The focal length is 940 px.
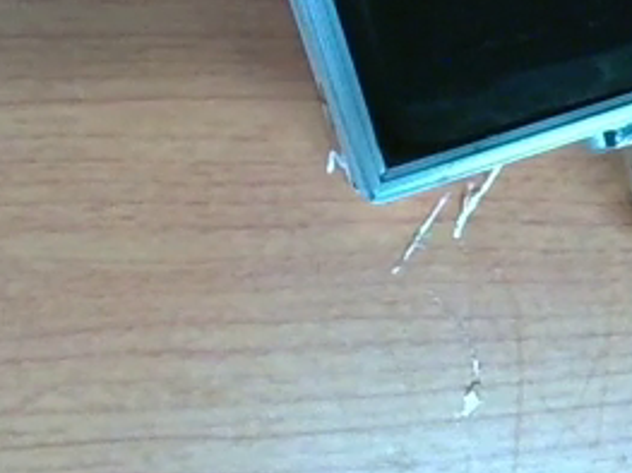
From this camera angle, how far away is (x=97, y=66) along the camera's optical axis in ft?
0.549

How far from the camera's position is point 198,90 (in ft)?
0.557

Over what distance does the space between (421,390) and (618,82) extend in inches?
2.82

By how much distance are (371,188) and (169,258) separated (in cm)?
4.9

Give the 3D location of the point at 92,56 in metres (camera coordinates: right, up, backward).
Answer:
(-0.039, 0.032, -0.167)

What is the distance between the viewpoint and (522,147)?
14.2 cm

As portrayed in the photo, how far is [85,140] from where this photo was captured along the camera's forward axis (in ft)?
0.556

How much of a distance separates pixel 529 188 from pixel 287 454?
6.8cm

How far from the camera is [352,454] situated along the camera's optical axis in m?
0.183

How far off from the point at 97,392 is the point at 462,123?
0.083m

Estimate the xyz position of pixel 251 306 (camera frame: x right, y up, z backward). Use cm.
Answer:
(-1.2, -1.2, -17.7)

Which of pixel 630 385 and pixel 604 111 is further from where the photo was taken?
pixel 630 385

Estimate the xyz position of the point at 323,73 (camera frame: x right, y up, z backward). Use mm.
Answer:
(1, 25, -141)

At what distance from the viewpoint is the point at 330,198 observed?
0.175 metres

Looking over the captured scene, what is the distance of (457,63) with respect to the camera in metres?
0.149

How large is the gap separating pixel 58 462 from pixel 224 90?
0.239 ft

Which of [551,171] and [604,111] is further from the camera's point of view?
[551,171]

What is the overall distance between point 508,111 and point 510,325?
55mm

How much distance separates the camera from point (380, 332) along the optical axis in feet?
0.591

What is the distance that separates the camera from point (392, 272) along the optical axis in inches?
7.03
